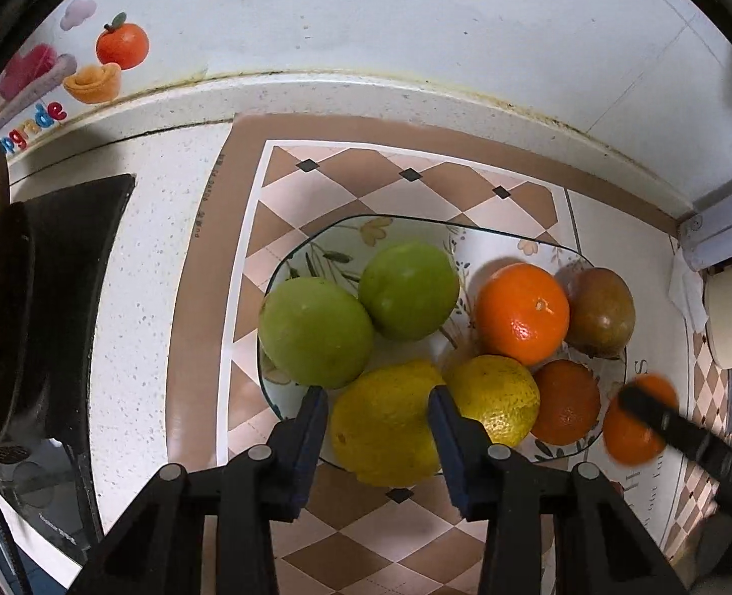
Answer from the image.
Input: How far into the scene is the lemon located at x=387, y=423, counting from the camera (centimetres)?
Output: The depth is 11.9 centimetres.
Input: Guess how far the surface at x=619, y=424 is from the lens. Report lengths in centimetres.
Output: I'd estimate 12.2 centimetres.
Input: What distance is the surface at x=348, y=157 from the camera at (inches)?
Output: 9.3 inches, roughly.
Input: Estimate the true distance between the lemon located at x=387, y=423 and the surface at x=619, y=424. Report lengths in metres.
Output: Roughly 0.140 metres in a straight line.
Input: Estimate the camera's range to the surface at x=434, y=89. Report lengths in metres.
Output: Roughly 0.213 metres from the viewpoint.
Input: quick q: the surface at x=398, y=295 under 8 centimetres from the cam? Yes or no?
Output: No.
